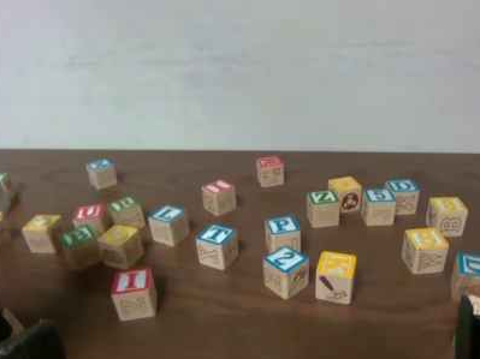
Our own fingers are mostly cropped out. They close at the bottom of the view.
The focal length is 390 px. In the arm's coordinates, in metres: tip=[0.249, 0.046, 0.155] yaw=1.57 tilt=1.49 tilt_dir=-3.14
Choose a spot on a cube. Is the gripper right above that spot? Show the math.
Cube: at (286, 263)
Spot straight below the gripper: below the picture
Gap right in the picture ≈ 0.014 m
Gap up in the picture ≈ 0.204 m
Picture right, in the arm's axes = (cos(yaw), sin(yaw)) = (cos(1.57), sin(1.57)) = (0.001, 1.000)
Picture up, in the arm's axes = (-sin(yaw), cos(yaw)) = (-1.000, 0.001)
Move = gap right * picture right + gap up * picture up = 0.014 * (0.001, 1.000) + 0.204 * (-1.000, 0.001) = (-0.204, 0.014) m
New position = tip + move = (0.249, 0.046) + (-0.204, 0.014) = (0.045, 0.060) m
Distance to move = sqrt((-0.204)^2 + 0.014^2) = 0.204 m
Lined up (within 0.02 m)? 0.204 >= 0.02, so no
